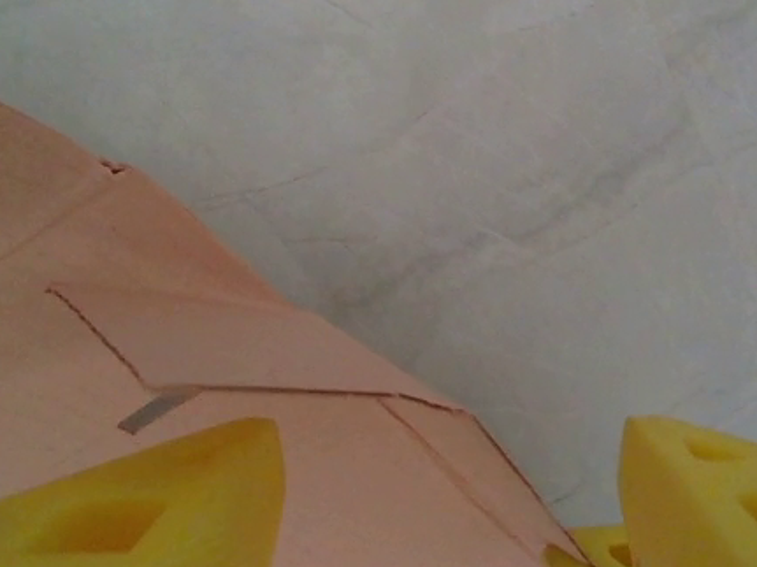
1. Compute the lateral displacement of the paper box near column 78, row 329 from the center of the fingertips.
8.7 centimeters to the left.
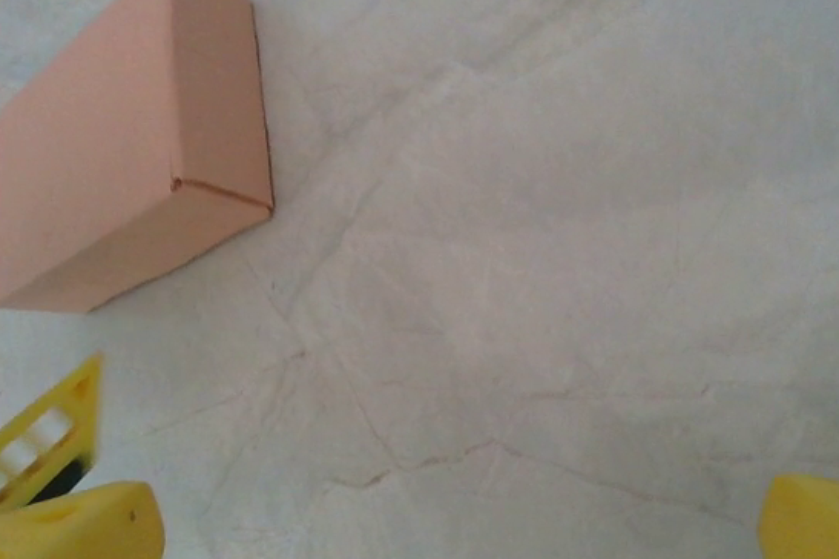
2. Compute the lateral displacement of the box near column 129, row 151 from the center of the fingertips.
12.0 centimeters to the left.
